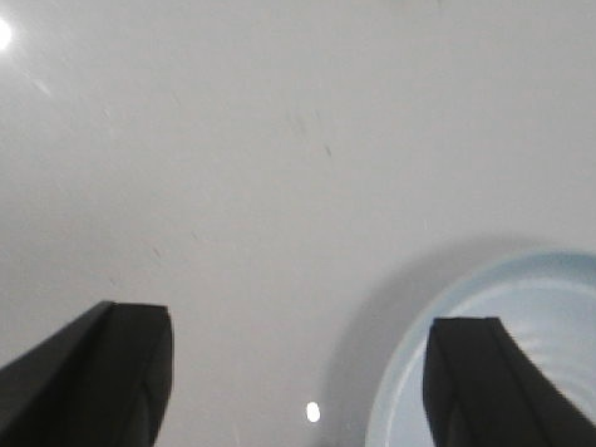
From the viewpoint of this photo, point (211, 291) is 27.4 cm away.
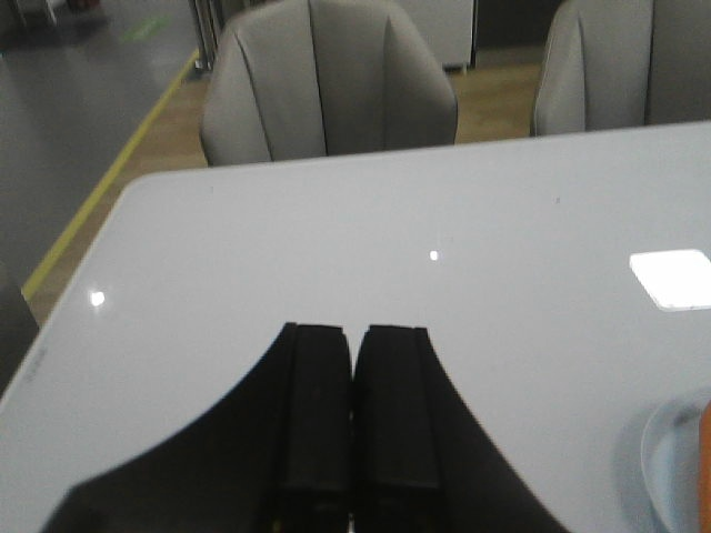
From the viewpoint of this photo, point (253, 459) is 7.1 cm away.
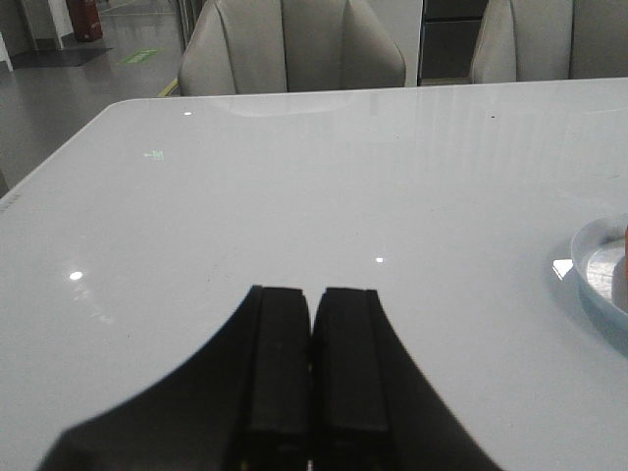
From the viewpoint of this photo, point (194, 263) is 42.2 cm away.
